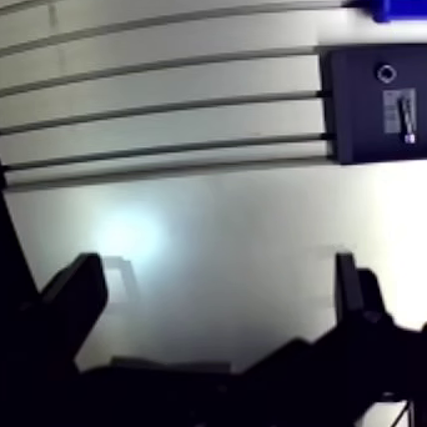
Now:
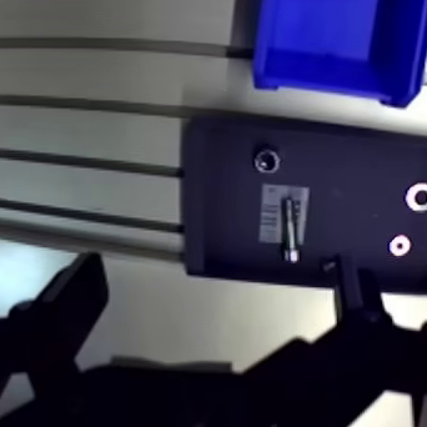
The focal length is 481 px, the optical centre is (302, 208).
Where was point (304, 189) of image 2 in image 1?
[411, 89]
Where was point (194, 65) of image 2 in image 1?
[322, 15]
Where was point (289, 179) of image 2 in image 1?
[401, 84]
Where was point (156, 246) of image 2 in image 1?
[307, 154]
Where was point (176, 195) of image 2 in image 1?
[320, 111]
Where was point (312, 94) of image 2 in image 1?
[407, 24]
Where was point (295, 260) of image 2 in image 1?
[413, 141]
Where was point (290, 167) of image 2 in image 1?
[401, 76]
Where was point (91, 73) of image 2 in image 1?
[242, 31]
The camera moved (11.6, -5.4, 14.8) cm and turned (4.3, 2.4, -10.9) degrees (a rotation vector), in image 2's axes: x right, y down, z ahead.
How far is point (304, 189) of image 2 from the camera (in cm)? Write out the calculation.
Match in image 1: (411, 89)
Lens distortion: too large to triangulate
Depth by eye ≈ 37.3 cm
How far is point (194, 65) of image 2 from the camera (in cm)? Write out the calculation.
Match in image 1: (322, 15)
Lens distortion: too large to triangulate
Depth by eye ≈ 34.2 cm
